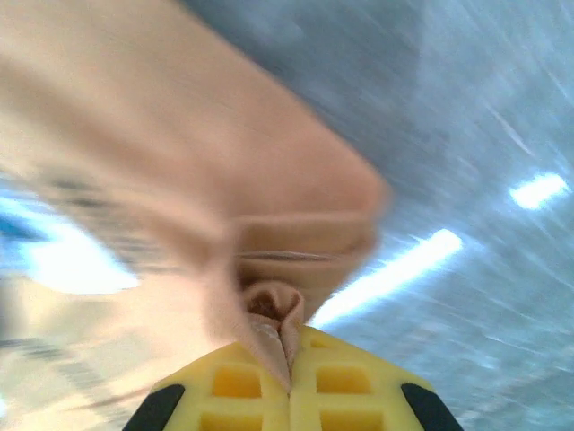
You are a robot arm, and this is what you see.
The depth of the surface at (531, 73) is 8.1 cm.
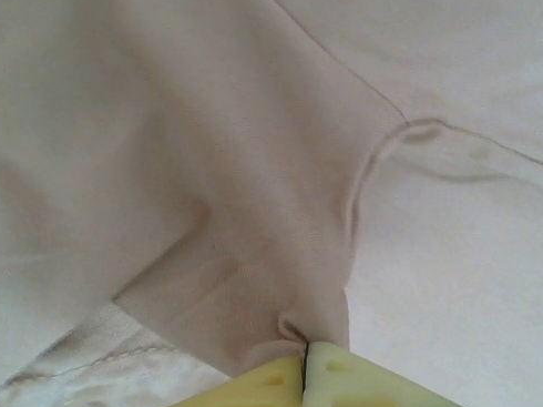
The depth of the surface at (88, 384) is 12.0 cm.
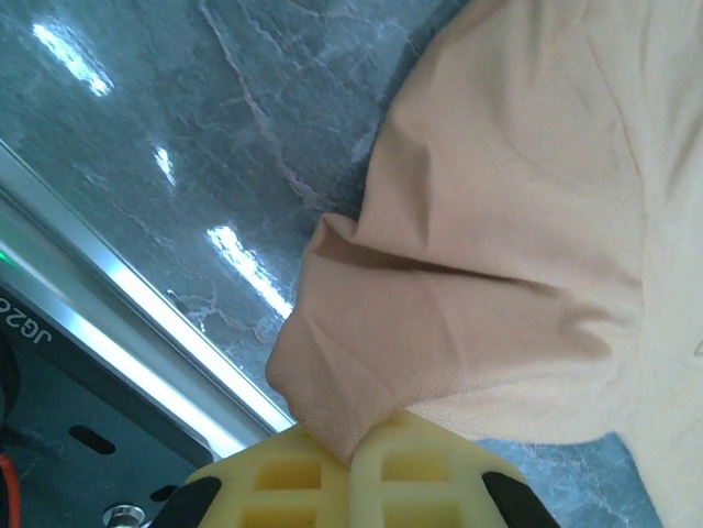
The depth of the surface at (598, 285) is 14.3 cm.
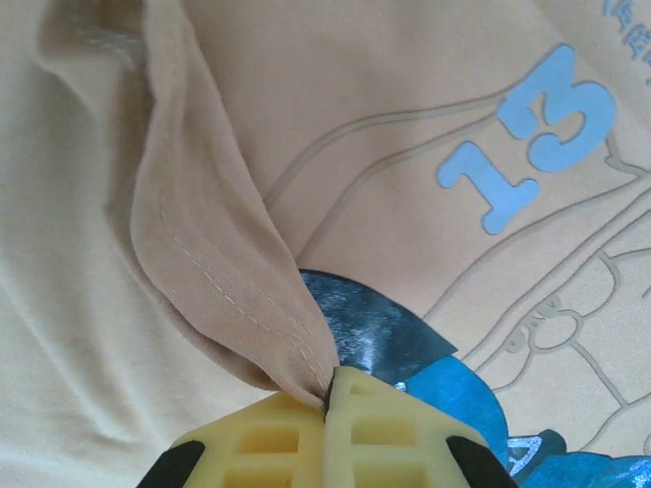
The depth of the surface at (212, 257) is 9.0 cm.
